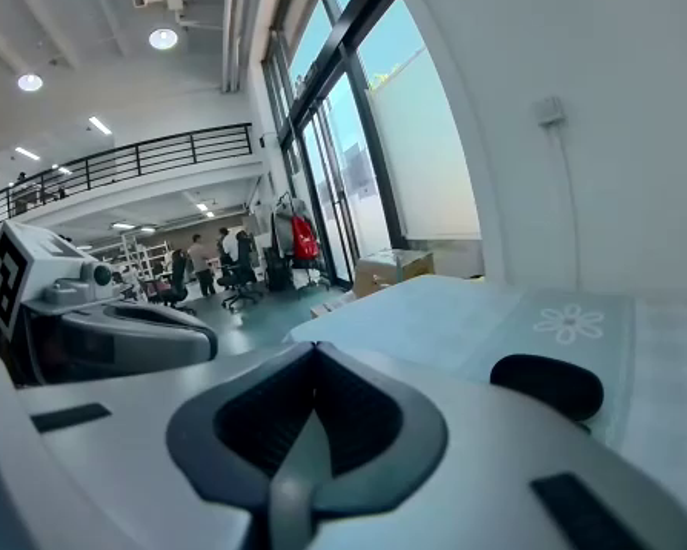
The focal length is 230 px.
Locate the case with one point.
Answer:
[547,386]

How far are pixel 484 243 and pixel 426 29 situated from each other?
3.258 feet

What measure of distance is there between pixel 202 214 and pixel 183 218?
42.0 centimetres

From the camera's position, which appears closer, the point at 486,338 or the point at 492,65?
the point at 486,338

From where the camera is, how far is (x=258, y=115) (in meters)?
3.448

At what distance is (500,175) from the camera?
2.507ft

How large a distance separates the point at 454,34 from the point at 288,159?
3.545m

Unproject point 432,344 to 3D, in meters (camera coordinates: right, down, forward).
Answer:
(0.194, 0.156, 0.500)

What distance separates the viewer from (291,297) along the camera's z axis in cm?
351.3

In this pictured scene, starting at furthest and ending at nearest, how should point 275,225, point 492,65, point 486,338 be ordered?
point 275,225 > point 492,65 > point 486,338

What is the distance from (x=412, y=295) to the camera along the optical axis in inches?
31.17

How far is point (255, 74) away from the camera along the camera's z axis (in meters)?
3.169

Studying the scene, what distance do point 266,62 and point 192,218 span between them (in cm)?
360.3

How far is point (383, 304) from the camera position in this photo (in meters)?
0.777

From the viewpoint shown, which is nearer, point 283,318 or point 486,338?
point 486,338

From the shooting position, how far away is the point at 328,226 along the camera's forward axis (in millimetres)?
3147

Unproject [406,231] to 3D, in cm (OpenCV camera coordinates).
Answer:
(52.3, -35.0, 186.0)

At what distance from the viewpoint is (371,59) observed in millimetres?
1366
